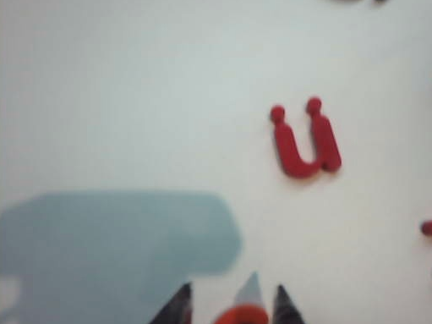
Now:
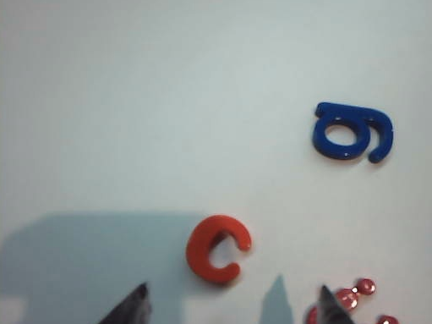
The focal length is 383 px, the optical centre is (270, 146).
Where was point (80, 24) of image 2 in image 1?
out of view
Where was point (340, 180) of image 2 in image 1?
[342, 14]
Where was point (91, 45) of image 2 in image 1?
out of view
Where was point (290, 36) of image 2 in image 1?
out of view
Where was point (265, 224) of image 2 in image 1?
[268, 51]
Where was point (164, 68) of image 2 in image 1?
out of view
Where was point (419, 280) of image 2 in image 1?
[415, 101]
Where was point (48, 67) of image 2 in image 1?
out of view
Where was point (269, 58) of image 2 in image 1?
out of view
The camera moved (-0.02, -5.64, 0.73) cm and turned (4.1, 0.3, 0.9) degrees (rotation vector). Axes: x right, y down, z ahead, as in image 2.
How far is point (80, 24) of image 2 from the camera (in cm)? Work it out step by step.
Same point in image 1: out of view, so can't triangulate
Estimated depth: about 17.3 cm
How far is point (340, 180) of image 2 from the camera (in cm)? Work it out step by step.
Same point in image 1: (342, 14)
Lens distortion: small
With the camera's turn undone = (342, 14) rotated by (-4.1, -0.3, -0.9) degrees = (337, 43)
Parallax in y = 43 - 180 = -137 px
Pixels from centre = 43 - 146 = -103 px
Depth = (focal length * move down - pixels from centre * move ahead) / parallax = (383 * (-5.64) - (-103) * 0.73) / (-137) = (-2160.12 - (-75.19)) / (-137) = -2084.93 / (-137) = 15.2 cm
